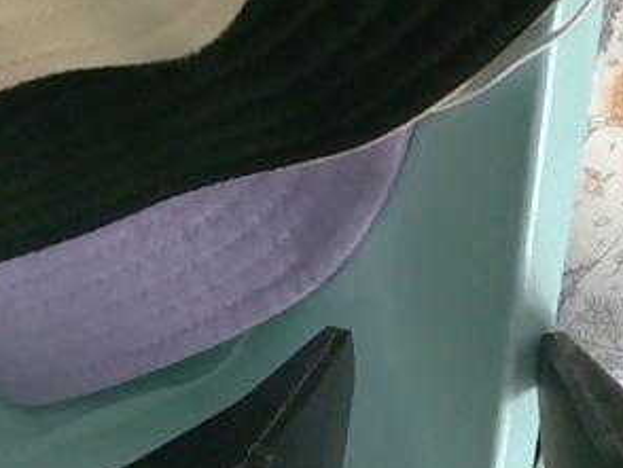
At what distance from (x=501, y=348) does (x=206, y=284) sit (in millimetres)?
71

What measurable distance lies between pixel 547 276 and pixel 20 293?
0.116 metres

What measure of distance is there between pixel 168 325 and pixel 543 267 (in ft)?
0.298

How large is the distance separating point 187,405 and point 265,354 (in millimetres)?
22

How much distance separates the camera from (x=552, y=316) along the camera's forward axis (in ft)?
0.462

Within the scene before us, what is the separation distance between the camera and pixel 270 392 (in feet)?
0.361

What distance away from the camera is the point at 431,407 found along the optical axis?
166 millimetres

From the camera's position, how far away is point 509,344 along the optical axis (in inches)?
5.59

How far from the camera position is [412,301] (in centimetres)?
16.5

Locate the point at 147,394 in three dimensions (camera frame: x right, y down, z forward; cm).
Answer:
(-3.9, 3.9, 21.0)

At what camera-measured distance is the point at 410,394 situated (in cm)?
17.0

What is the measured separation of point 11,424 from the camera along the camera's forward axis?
20.9cm

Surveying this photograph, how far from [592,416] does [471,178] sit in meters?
0.057

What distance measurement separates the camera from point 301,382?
11.2 centimetres

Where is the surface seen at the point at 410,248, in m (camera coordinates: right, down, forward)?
(0.020, 0.003, 0.163)

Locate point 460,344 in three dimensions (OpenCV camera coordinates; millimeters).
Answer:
(28, 21, 154)

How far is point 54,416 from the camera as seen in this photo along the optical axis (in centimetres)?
21.0
